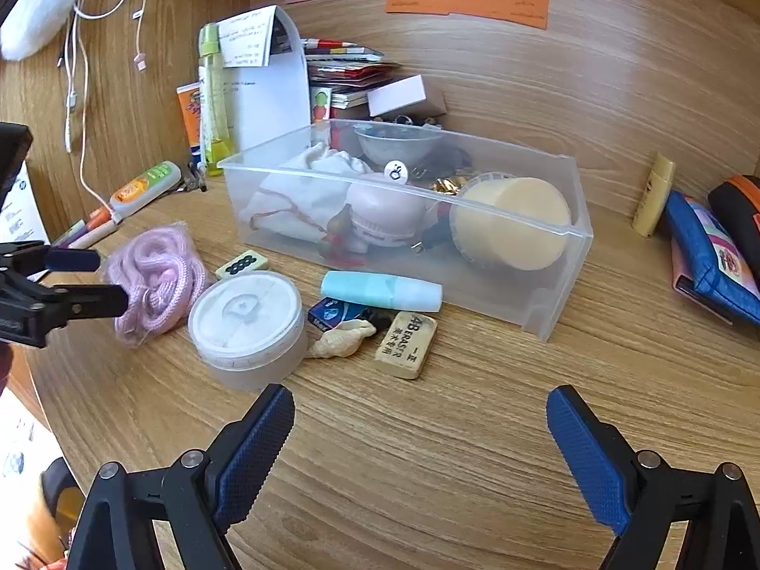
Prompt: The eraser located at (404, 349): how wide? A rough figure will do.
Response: Close to 24 millimetres.

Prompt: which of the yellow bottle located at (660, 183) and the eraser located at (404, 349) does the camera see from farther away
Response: the yellow bottle

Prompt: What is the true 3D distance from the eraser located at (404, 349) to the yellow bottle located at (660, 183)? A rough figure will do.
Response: Approximately 337 millimetres.

